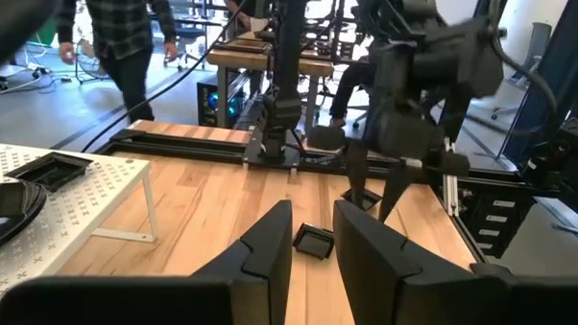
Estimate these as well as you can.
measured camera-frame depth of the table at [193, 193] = 23.5 inches.
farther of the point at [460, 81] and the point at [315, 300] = The point at [315, 300].
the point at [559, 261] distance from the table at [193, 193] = 89.5 inches.
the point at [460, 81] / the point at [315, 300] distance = 12.3 inches.
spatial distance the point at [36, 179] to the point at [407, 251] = 16.9 inches.
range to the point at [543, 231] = 83.2 inches.
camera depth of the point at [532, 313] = 1.4 inches.
